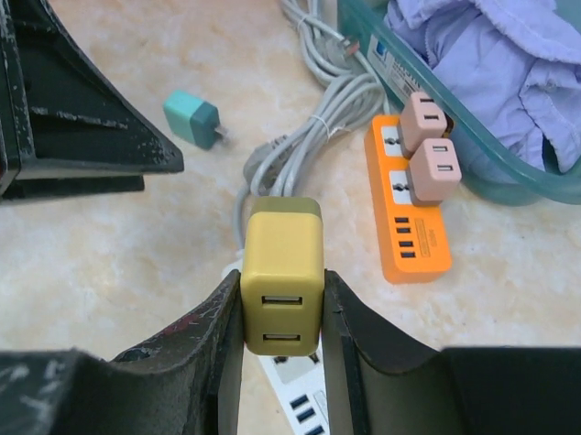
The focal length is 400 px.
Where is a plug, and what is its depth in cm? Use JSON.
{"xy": [191, 114], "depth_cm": 34.8}
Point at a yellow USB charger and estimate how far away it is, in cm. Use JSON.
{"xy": [282, 270], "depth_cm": 11.9}
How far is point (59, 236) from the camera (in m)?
0.33
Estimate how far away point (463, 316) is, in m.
0.34
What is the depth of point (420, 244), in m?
0.33
